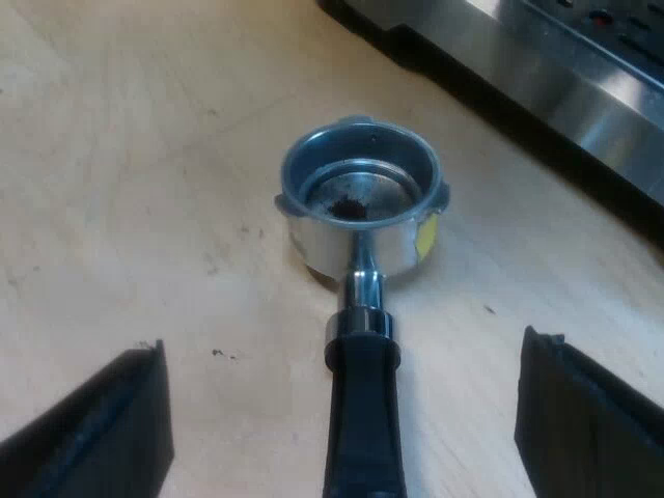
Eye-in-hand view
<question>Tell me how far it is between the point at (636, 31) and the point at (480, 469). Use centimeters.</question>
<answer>19.3 cm.</answer>
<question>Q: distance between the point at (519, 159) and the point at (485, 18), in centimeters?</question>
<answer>6.6 cm.</answer>
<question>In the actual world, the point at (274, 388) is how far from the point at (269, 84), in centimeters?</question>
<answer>16.7 cm.</answer>
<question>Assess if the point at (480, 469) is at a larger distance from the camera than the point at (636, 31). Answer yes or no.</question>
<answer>No.</answer>
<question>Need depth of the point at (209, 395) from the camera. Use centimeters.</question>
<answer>22.1 cm.</answer>
